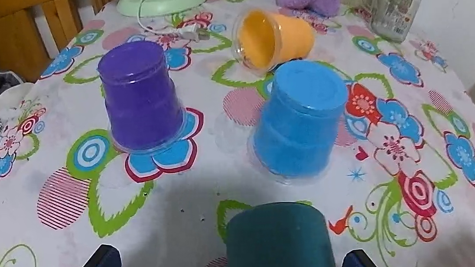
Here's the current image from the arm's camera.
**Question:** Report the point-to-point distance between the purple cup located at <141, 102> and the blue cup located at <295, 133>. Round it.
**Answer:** 12 cm

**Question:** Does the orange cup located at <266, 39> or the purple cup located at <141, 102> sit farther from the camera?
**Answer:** the orange cup

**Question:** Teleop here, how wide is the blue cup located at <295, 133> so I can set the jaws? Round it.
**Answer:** 6 cm

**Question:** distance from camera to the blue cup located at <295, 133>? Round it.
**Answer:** 18 cm

